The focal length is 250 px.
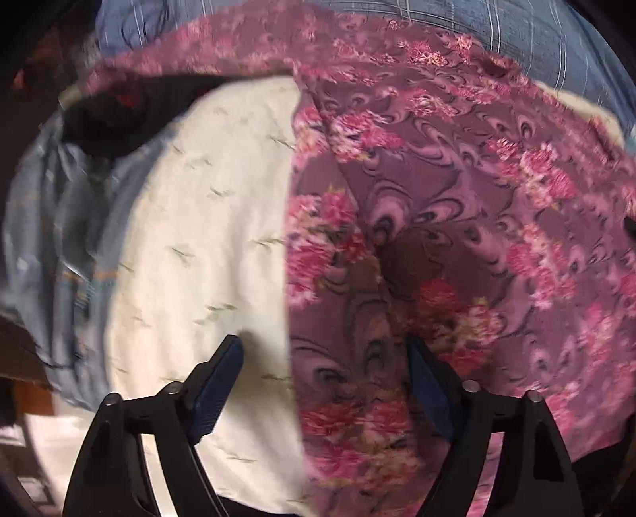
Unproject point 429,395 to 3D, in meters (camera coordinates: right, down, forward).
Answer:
(0.045, 0.052, 0.083)

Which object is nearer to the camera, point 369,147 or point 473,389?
point 473,389

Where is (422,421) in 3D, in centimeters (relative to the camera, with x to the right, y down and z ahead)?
(5.9, 8.7, 11.0)

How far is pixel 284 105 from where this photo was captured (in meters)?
0.217

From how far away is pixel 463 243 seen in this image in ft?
0.461

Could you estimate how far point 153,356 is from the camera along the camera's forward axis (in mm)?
145

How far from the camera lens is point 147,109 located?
24.8 centimetres

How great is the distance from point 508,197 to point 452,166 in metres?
0.052

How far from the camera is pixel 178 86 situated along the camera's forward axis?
0.246 metres

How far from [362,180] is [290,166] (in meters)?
0.061

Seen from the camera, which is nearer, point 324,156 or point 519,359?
point 519,359

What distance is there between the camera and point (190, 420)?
0.062 meters

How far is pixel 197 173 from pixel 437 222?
0.207 m

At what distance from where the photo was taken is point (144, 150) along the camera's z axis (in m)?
0.258

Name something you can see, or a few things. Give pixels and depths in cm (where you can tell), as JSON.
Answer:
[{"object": "floral shirt", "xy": [457, 223], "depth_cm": 14.5}, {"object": "dark garment", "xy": [119, 115]}, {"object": "cream bedcover", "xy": [198, 247], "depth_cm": 16.8}]

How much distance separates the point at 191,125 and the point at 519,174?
35.0cm

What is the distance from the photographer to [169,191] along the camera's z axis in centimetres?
19.7
